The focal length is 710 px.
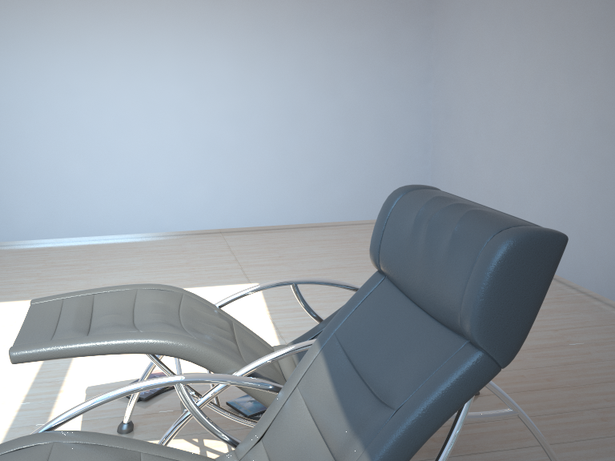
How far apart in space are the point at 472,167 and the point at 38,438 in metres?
5.44

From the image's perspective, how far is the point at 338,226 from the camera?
763 centimetres

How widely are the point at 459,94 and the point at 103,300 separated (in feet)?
16.3

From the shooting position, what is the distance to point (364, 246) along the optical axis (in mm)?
6739

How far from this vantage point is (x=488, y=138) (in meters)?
6.48

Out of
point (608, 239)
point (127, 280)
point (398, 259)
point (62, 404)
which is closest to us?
point (398, 259)

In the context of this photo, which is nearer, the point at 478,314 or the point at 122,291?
the point at 478,314

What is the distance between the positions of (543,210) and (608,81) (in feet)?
3.99

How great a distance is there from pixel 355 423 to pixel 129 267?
449 cm

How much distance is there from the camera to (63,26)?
21.6 ft

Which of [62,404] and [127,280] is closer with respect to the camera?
[62,404]

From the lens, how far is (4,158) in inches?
263

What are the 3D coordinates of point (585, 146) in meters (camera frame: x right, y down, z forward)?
(1.97, -0.60, 5.14)

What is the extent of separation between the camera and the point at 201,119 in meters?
7.07

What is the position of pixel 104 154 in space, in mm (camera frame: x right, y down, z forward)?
(-2007, -756, 6909)

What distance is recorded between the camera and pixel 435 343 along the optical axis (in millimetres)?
1806

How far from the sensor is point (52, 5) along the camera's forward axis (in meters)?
6.51

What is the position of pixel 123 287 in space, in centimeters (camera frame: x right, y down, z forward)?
(-79, 25, 302)

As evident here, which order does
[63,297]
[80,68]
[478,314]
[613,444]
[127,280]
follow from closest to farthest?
1. [478,314]
2. [63,297]
3. [613,444]
4. [127,280]
5. [80,68]

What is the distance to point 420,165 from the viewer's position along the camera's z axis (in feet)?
25.4

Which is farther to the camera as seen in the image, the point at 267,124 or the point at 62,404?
the point at 267,124

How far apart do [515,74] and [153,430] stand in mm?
4272

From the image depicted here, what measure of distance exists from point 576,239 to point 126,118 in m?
4.23
